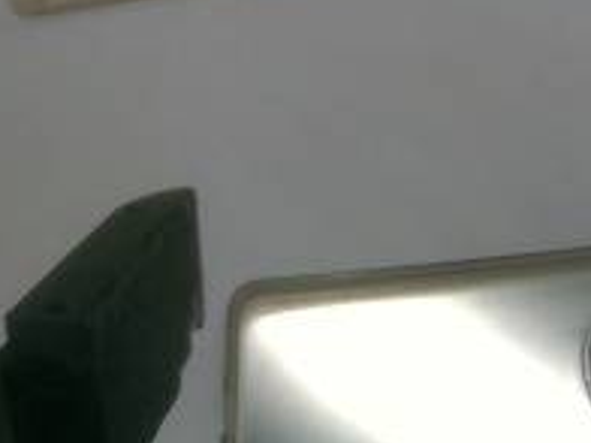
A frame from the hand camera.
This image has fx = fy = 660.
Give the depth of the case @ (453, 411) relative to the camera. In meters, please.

0.185 metres

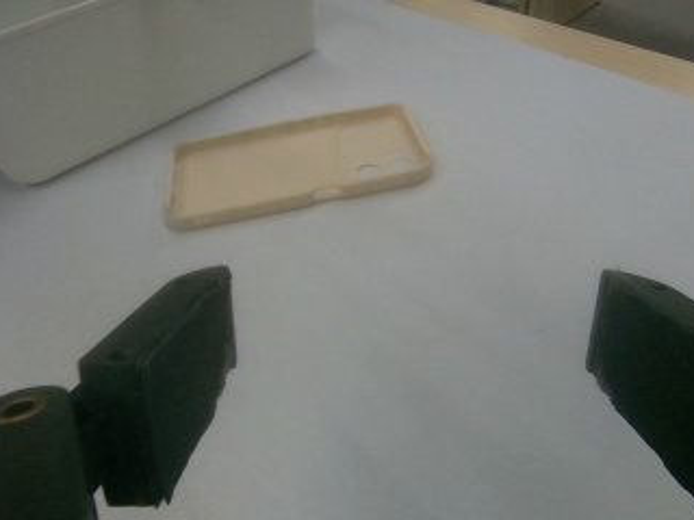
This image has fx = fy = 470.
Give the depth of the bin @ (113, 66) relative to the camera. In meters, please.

0.314 metres

